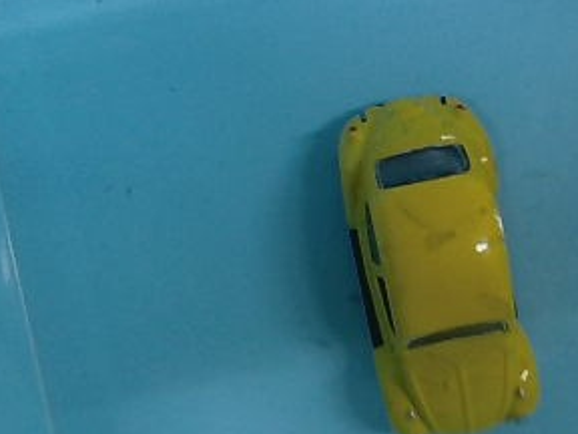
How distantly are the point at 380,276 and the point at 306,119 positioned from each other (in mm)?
57

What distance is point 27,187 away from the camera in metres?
0.300

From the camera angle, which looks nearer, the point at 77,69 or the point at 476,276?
the point at 476,276

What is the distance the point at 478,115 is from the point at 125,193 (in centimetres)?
11.6

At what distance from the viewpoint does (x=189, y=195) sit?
29.9 centimetres

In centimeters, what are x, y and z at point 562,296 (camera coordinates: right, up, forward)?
(8.9, -2.6, 30.0)

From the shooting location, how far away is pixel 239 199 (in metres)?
0.299

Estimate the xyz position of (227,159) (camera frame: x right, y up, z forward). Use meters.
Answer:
(-0.020, 0.018, 0.298)

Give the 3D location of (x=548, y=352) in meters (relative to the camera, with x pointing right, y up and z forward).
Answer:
(0.085, -0.044, 0.301)

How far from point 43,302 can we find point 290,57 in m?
0.112

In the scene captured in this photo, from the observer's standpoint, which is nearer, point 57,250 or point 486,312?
point 486,312

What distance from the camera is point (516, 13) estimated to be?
0.294 meters

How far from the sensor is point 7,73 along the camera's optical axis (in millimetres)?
297

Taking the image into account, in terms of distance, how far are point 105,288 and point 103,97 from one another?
6.1cm

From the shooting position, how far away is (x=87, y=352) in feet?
0.994

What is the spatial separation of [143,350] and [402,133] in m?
0.109

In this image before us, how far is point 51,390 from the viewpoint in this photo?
0.304 meters

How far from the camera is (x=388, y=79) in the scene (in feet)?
0.970

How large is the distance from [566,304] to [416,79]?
0.088 m

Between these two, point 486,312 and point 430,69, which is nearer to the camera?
point 486,312

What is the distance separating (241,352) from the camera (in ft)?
0.991
